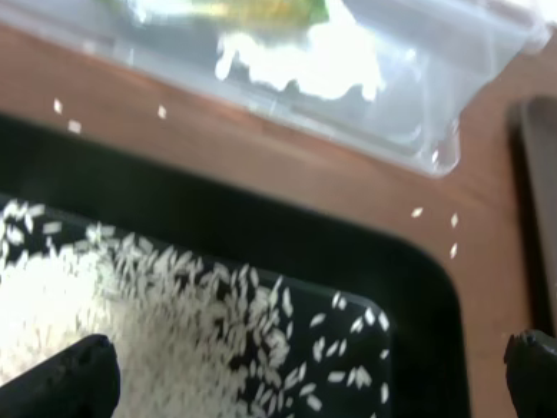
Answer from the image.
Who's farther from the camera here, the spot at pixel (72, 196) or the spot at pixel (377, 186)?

the spot at pixel (377, 186)

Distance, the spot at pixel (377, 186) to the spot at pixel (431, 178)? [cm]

about 4.3 cm

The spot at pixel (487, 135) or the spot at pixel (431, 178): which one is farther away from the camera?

the spot at pixel (487, 135)

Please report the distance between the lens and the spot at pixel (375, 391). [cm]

about 18.9 cm

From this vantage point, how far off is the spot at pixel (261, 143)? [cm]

about 26.1 cm

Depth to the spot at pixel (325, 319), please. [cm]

about 20.2 cm

